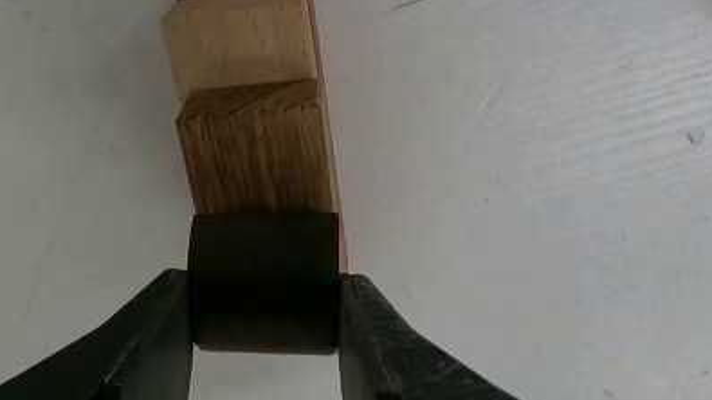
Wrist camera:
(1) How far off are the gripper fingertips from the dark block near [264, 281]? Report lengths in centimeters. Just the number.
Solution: 0.9
